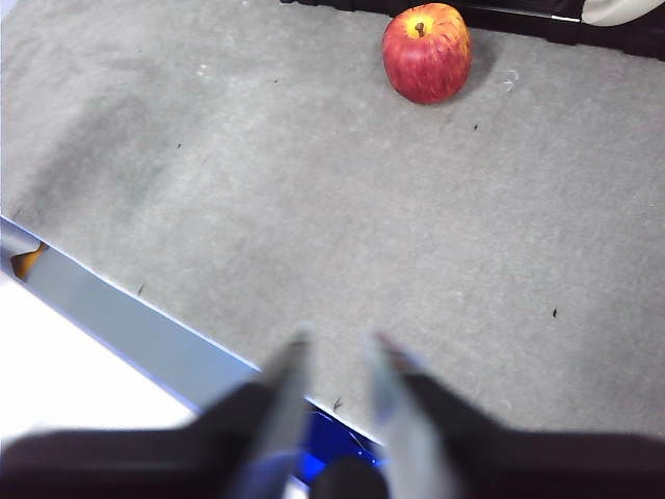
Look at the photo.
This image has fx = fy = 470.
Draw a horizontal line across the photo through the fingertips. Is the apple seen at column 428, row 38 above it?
yes
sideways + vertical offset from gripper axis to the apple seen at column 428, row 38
right 7cm, up 9cm
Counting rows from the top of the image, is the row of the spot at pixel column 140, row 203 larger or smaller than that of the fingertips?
smaller
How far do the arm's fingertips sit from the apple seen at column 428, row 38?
~30cm
